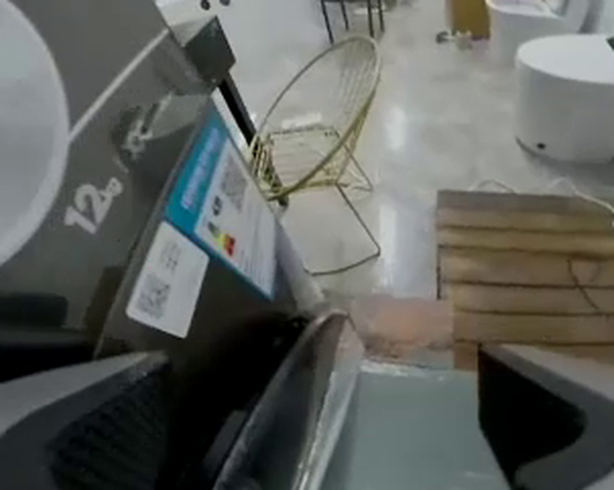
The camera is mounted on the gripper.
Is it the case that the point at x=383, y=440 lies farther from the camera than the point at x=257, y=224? Yes
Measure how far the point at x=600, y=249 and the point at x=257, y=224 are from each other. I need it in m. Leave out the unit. 1.227
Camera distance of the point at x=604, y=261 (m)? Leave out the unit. 0.750
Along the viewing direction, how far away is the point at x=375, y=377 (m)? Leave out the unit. 0.703
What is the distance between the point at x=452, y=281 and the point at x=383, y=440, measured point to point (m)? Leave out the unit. 0.479
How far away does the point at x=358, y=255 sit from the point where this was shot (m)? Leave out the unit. 1.183
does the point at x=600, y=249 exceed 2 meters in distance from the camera No
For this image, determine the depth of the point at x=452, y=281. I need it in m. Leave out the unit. 0.856
